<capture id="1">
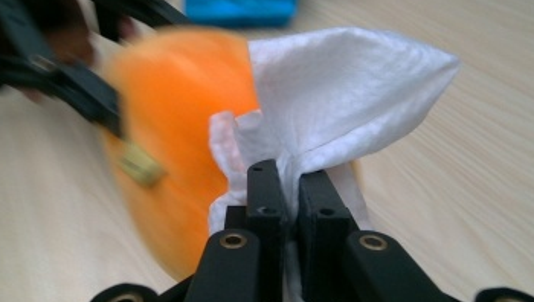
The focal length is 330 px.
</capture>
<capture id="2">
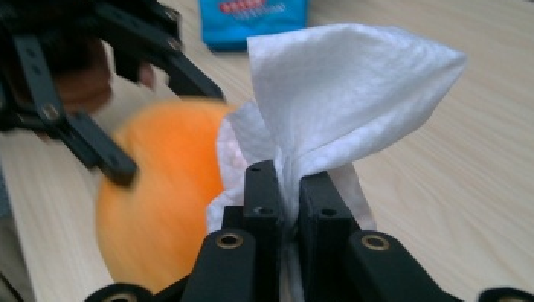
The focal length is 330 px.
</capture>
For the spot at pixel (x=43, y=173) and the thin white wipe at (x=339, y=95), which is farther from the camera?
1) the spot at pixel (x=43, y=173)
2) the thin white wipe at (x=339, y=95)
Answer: 1
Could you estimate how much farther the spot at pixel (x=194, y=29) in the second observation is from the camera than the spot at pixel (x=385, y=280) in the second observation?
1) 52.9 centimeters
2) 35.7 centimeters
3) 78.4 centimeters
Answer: 2
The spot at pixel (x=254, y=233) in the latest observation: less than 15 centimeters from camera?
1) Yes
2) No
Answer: 1
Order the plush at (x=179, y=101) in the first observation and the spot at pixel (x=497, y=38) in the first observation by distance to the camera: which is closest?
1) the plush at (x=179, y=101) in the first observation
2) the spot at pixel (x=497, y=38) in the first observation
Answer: 1
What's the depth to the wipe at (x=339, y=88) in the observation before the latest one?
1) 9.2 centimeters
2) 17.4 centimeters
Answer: 1
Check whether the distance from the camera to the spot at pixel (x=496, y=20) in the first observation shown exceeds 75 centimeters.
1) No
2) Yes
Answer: 1
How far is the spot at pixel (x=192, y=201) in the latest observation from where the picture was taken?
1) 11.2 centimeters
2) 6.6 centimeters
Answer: 1
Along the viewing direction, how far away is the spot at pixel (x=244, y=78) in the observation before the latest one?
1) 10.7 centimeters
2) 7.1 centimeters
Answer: 1
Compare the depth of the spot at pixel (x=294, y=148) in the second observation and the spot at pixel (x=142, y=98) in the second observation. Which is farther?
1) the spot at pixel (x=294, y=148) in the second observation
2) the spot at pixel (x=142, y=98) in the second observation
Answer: 2
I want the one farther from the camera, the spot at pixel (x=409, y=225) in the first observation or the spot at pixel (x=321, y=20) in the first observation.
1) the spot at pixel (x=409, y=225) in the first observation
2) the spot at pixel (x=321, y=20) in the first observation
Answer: 2
